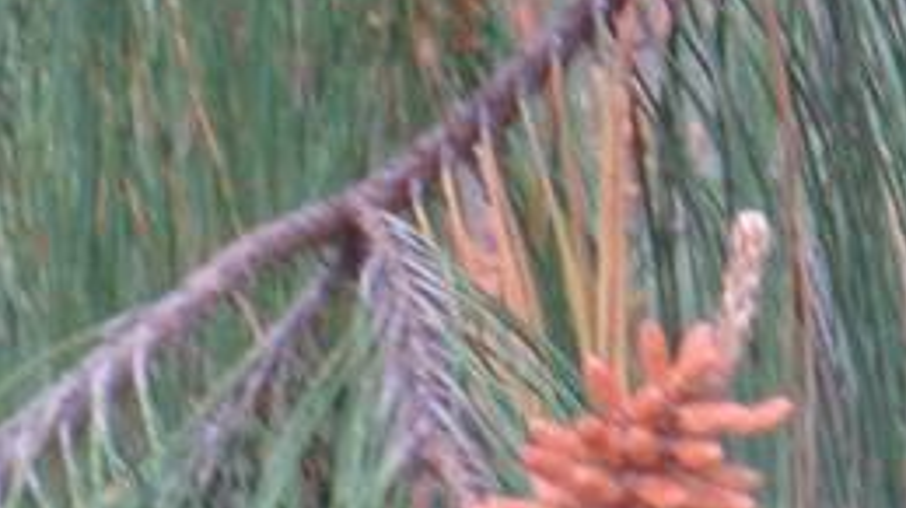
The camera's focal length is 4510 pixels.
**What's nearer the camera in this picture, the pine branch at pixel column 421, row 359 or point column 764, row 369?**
pine branch at pixel column 421, row 359

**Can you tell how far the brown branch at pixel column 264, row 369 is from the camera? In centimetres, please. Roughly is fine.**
92

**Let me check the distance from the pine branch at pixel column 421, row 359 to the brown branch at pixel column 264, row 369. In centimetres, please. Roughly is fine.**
6

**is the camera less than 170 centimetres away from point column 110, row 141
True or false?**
True

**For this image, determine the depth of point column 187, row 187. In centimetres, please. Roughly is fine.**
111

